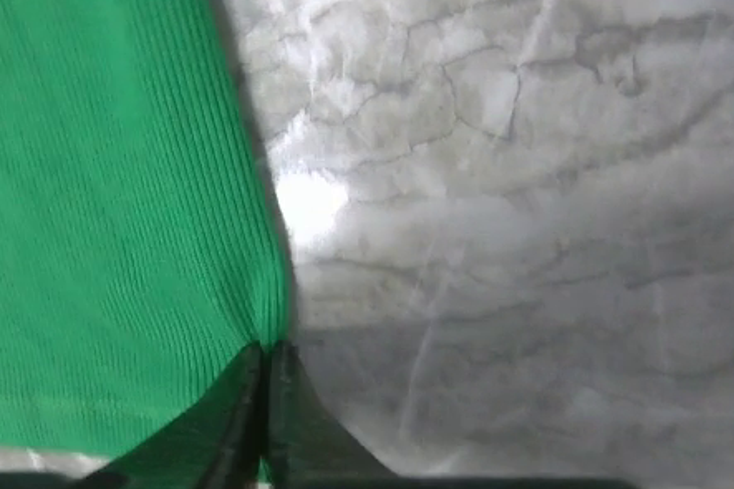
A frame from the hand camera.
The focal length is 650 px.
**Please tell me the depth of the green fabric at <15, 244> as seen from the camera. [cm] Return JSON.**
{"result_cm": 15.9}

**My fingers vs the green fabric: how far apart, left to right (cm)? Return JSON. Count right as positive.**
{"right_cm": -6.3}

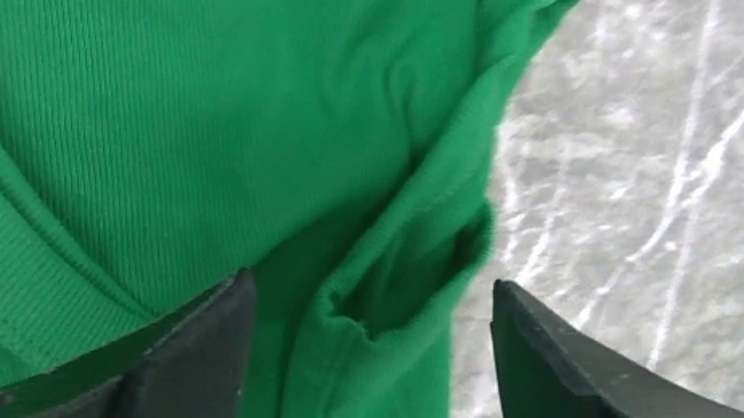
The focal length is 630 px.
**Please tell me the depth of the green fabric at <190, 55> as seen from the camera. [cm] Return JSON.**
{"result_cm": 18.6}

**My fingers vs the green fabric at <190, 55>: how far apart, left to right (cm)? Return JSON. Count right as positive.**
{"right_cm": -5.6}

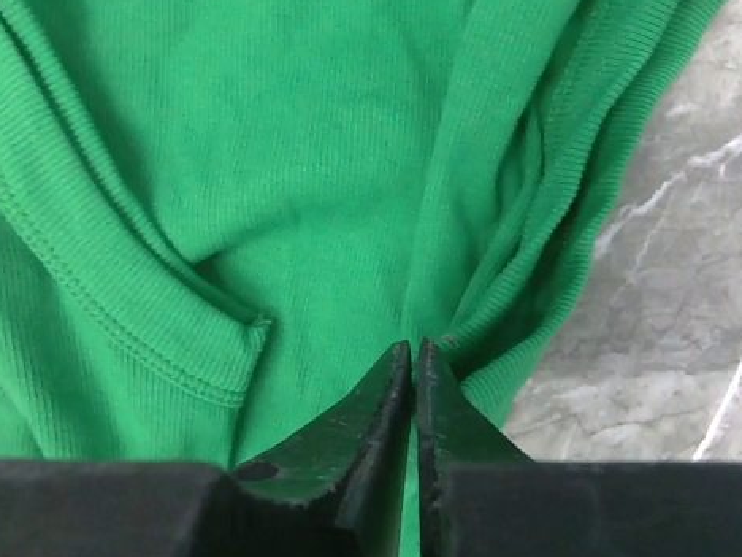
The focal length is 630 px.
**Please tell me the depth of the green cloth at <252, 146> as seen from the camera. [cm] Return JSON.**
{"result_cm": 17.6}

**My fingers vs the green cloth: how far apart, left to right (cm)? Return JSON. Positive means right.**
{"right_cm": -4.7}

